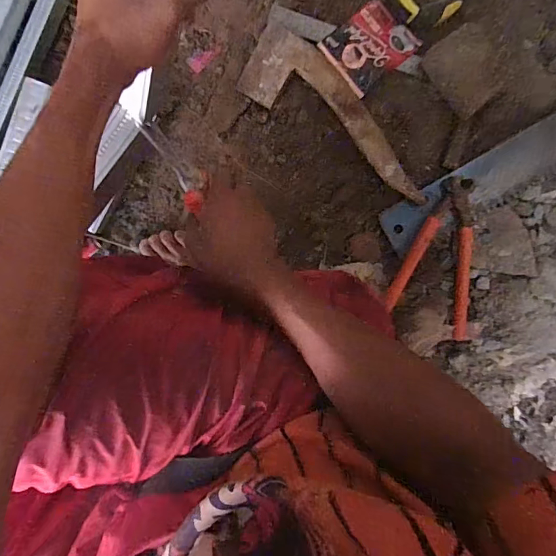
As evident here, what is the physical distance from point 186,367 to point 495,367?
0.48m

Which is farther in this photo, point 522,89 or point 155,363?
point 522,89

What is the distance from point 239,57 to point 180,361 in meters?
0.44

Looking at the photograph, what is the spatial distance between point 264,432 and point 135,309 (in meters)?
0.14

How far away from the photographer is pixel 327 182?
24.23 inches

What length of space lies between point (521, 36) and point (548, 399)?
0.50m

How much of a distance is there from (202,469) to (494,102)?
558 mm

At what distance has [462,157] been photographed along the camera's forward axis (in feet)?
1.97

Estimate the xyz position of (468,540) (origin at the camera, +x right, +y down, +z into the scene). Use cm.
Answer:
(11.3, 15.6, 27.6)

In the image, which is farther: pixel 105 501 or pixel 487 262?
pixel 487 262

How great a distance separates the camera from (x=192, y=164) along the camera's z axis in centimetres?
61.1

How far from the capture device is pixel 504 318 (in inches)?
24.39

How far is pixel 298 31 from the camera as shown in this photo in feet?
1.83

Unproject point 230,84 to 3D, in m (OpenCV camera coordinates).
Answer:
(-0.065, -0.261, 0.591)

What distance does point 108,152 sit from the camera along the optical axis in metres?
0.40

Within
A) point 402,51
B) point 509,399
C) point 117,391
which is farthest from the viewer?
point 509,399

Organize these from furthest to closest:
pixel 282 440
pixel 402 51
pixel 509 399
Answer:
pixel 509 399, pixel 402 51, pixel 282 440

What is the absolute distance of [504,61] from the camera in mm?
581

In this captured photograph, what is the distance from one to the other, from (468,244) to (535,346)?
16.9 cm

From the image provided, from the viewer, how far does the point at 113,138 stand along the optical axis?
403mm

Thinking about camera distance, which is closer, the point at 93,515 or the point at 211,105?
the point at 93,515

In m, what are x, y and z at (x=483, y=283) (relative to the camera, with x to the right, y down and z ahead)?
(0.277, 0.006, 0.615)

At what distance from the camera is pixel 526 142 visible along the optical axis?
1.949 ft
